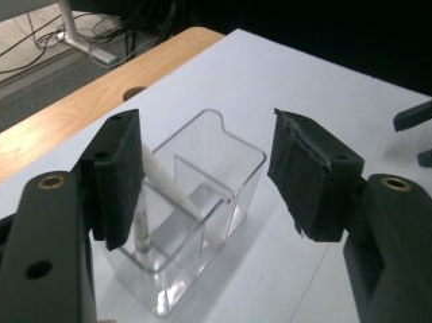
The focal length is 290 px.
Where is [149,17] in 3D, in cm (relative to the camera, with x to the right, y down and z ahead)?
(-40.1, -86.0, 171.6)

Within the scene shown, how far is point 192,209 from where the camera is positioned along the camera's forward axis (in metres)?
0.181

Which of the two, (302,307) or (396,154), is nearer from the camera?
(302,307)

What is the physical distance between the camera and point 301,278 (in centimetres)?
25.7

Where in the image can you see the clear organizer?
(198, 201)

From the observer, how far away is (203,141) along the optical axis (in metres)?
0.255

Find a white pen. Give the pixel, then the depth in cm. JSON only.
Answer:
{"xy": [168, 181], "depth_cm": 18.5}

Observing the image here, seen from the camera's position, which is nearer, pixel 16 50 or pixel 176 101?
pixel 176 101

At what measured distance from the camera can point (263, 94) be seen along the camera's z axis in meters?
0.429

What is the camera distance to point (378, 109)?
427mm

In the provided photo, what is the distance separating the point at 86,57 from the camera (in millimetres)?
1646

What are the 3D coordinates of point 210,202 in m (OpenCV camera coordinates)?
(-0.004, 0.033, 0.236)

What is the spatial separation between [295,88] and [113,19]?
6.219 feet

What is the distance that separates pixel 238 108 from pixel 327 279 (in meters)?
0.234

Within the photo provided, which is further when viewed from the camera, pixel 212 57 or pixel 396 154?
pixel 212 57

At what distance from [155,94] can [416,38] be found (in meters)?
0.943

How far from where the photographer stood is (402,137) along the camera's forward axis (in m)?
0.391

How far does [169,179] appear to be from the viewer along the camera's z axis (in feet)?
0.609

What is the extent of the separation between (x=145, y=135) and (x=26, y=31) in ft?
6.540
